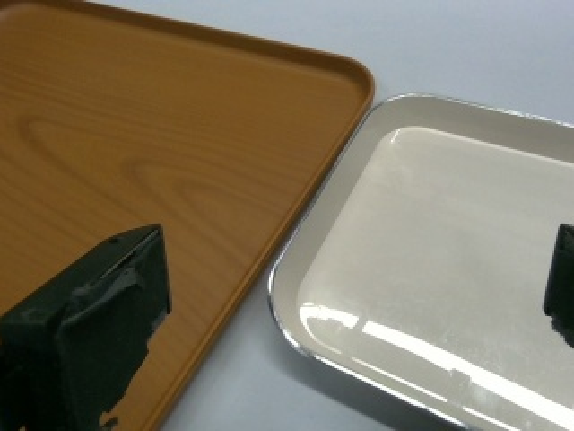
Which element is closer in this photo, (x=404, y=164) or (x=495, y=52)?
(x=404, y=164)

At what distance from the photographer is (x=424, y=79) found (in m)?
0.241

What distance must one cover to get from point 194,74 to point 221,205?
0.120 meters

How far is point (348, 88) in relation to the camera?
9.50 inches

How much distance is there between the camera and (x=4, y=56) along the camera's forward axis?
0.329 metres

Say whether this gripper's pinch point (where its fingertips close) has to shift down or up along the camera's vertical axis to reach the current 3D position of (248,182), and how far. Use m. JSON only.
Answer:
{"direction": "up", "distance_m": 0.024}

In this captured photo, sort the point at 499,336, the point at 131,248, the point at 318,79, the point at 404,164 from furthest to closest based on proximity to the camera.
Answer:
1. the point at 318,79
2. the point at 404,164
3. the point at 499,336
4. the point at 131,248

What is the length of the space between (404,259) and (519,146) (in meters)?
0.092

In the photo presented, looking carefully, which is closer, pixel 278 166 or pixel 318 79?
pixel 278 166

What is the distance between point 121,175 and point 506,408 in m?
0.218

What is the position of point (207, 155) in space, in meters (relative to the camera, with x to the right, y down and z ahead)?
(-0.045, -0.034, 0.227)

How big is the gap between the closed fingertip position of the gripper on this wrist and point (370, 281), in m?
0.065

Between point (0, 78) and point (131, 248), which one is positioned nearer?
point (131, 248)

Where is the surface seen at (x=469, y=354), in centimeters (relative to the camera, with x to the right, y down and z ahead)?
(7.1, 5.4, 14.6)

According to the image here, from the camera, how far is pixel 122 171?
23.1 cm

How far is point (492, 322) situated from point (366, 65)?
7.15 inches

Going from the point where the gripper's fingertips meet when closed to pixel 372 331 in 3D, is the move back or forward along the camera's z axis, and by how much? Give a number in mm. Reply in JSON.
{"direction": "forward", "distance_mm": 46}

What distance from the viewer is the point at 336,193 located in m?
0.191

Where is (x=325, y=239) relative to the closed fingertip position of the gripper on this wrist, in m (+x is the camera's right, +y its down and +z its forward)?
(0.000, 0.005, 0.074)

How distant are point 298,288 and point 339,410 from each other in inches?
2.04

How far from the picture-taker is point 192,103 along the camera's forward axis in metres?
0.257

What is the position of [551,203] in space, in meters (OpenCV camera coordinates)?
(0.127, -0.006, 0.176)

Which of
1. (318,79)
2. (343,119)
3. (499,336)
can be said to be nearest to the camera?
(499,336)

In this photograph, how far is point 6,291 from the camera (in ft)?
0.648

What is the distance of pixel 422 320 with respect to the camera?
0.156 m

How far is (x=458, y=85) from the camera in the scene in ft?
0.766

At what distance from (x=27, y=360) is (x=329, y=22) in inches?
11.75
